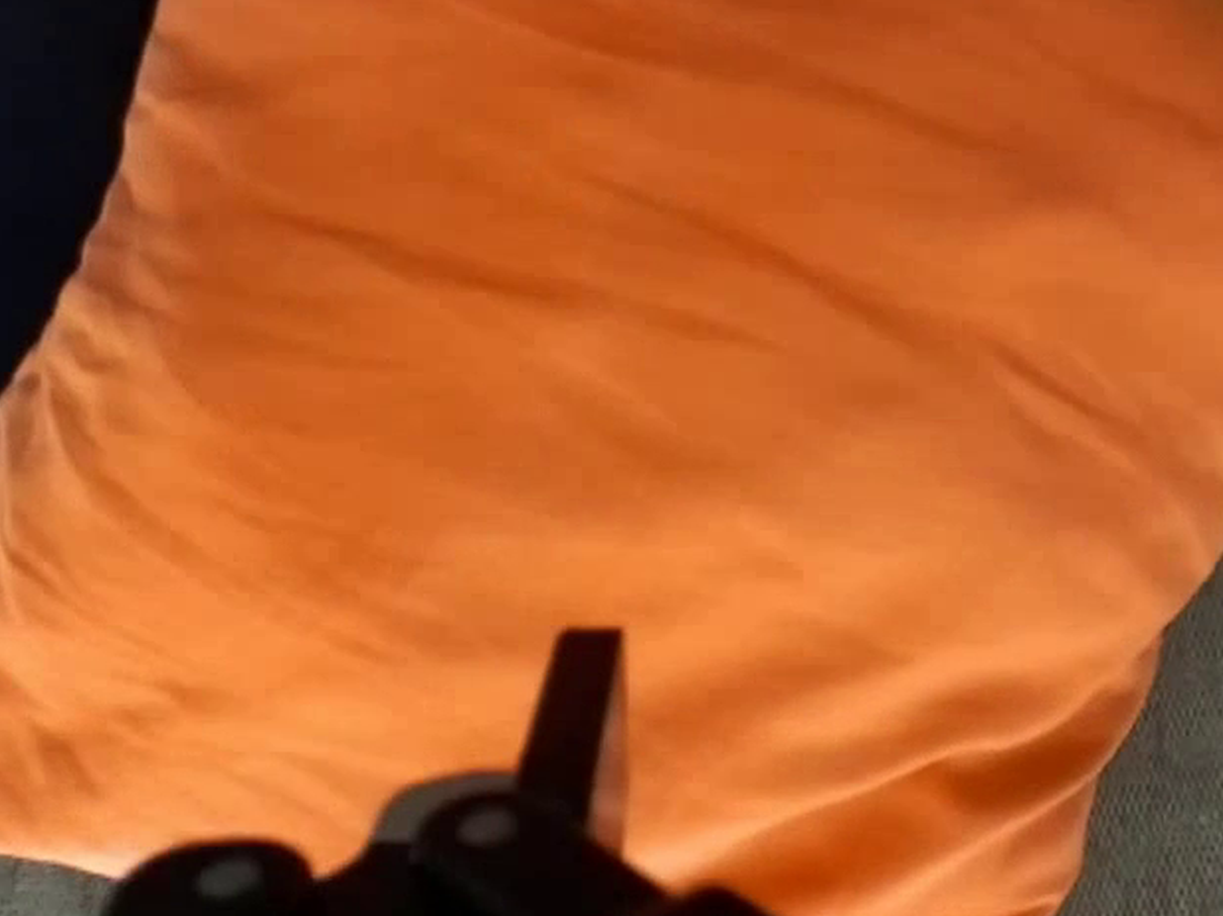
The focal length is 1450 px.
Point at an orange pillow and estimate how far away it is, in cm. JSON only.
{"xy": [762, 228], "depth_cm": 34.1}
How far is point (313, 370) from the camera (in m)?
0.342
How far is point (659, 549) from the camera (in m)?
0.361
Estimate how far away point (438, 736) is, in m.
0.373
